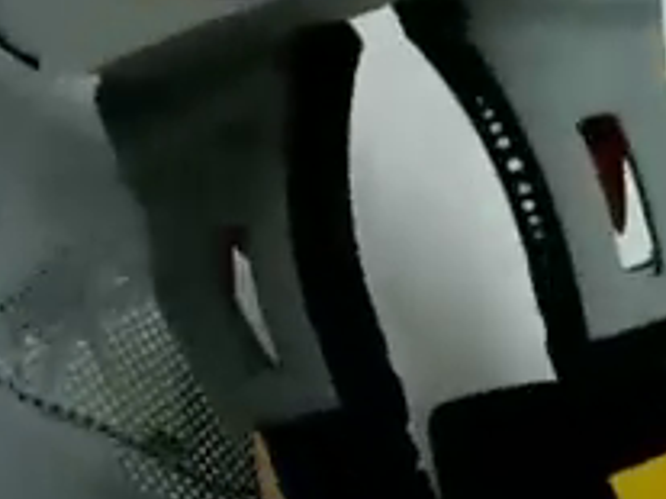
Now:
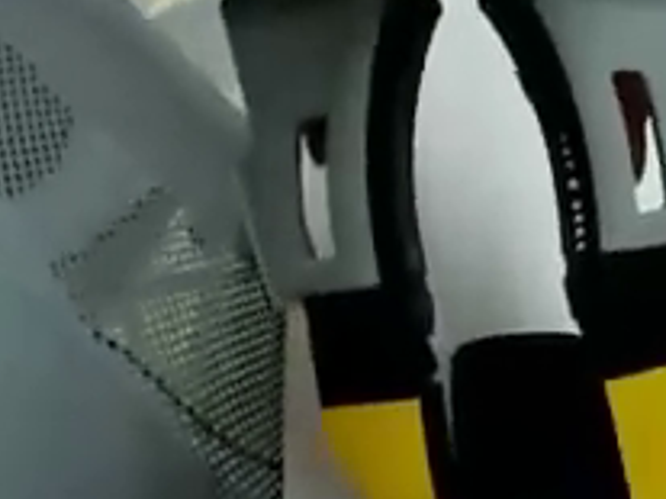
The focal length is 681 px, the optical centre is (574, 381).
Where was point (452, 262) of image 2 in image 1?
[415, 316]
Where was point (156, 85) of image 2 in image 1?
[65, 158]
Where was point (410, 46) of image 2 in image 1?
[325, 132]
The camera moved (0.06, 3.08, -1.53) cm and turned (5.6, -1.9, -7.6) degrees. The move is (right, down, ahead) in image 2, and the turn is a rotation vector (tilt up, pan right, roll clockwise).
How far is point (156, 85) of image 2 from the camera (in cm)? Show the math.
Match in image 1: (65, 158)
Lens distortion: too large to triangulate
Estimated depth ≈ 20.0 cm
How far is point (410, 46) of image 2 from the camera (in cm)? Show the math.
Match in image 1: (325, 132)
Lens distortion: too large to triangulate
Estimated depth ≈ 11.9 cm
